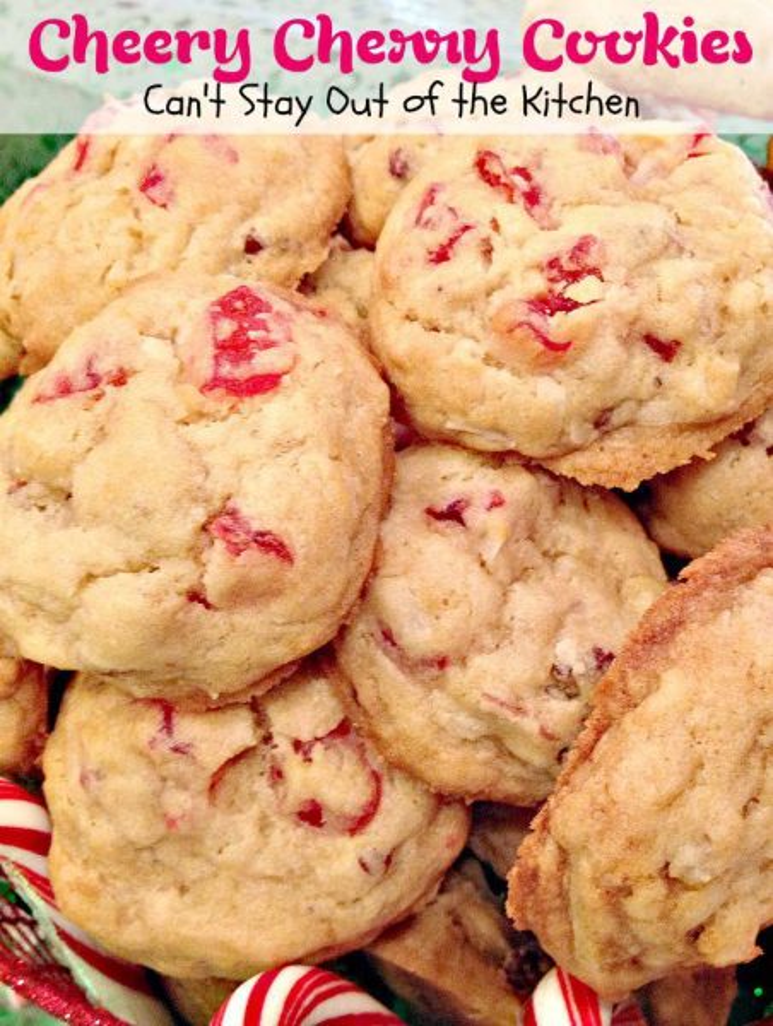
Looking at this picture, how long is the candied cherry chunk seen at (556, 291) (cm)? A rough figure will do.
approximately 2 cm
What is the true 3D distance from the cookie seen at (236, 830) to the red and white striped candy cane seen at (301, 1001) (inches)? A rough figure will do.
approximately 1 in
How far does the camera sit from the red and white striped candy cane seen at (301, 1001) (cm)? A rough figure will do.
approximately 26 cm
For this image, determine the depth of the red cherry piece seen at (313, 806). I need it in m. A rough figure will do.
approximately 0.28 m
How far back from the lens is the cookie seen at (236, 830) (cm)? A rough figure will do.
approximately 28 cm
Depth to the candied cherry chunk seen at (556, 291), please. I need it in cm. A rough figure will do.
approximately 26 cm
